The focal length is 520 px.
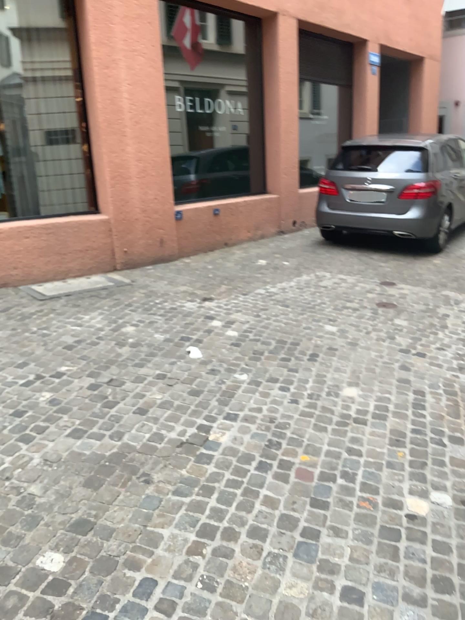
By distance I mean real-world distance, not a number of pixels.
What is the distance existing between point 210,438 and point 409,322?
2613mm

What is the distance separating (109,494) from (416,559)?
1.32m

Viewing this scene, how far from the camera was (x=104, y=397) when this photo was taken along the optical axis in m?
3.16

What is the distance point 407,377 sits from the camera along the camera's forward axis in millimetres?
3615

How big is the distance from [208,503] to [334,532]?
0.55m

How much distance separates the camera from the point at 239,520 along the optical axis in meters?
2.21

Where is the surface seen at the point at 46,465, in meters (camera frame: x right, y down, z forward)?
(-0.90, 0.78, 2.51)

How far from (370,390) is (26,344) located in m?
2.52

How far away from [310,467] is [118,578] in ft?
3.54

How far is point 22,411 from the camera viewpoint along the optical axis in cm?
297

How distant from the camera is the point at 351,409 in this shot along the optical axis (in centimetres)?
316

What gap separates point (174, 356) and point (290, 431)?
3.96ft

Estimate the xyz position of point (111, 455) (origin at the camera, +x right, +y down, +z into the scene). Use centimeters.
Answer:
(-60, 77, 261)

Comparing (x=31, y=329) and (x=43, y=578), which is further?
(x=31, y=329)

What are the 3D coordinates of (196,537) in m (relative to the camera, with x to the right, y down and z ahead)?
(-0.14, 0.95, 2.11)

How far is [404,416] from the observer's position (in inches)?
122

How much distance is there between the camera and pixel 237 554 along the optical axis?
6.67ft

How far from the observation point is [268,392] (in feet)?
11.0

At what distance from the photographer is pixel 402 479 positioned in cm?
252
